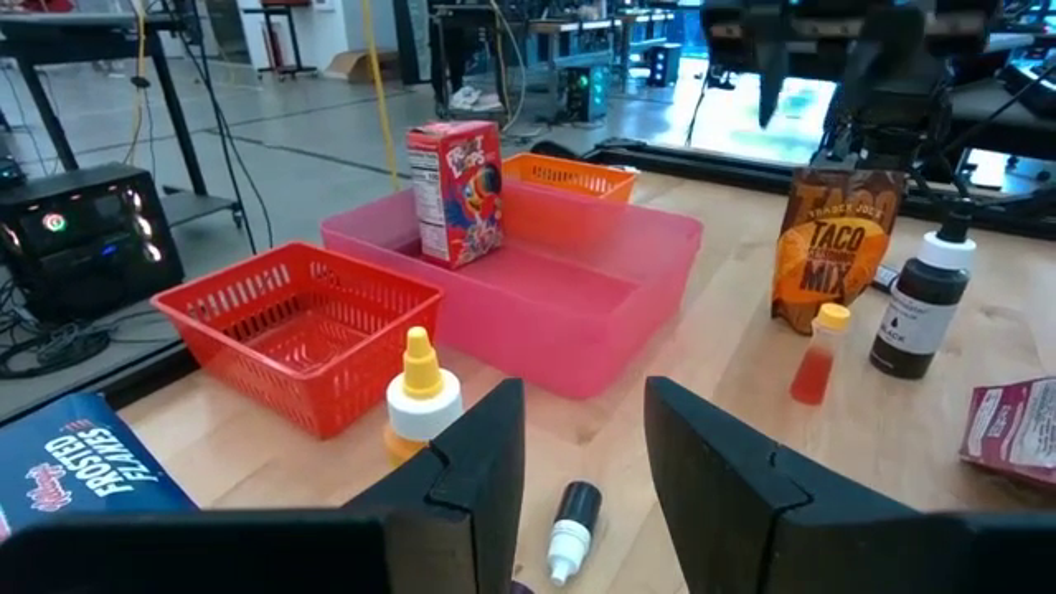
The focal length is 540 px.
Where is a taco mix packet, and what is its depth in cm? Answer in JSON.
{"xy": [842, 212], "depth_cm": 37.1}
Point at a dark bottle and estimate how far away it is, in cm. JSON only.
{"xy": [929, 287], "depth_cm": 32.5}
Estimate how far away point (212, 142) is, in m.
3.719
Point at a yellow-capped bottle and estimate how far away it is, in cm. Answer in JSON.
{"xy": [423, 395], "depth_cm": 18.9}
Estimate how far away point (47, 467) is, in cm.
12.1
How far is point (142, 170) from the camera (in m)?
2.013
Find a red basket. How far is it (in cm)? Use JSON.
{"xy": [294, 320], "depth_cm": 40.5}
